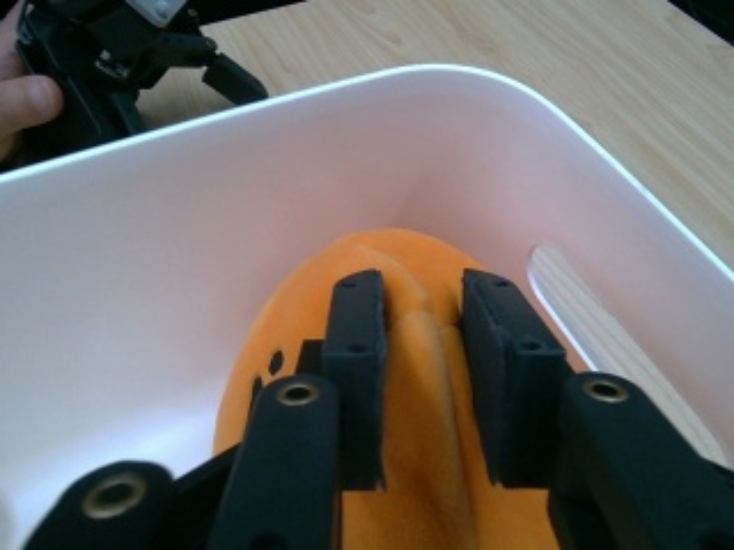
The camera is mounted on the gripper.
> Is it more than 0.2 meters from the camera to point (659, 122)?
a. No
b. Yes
b.
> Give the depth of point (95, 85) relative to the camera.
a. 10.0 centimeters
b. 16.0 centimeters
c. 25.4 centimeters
c.
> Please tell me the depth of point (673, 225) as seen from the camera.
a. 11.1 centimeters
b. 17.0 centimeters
a.
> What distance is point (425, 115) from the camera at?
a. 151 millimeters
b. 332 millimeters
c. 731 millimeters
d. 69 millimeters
a.
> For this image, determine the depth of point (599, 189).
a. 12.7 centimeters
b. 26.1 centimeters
a.
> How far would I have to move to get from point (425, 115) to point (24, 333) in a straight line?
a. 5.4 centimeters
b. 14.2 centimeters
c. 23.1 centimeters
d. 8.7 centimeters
b.
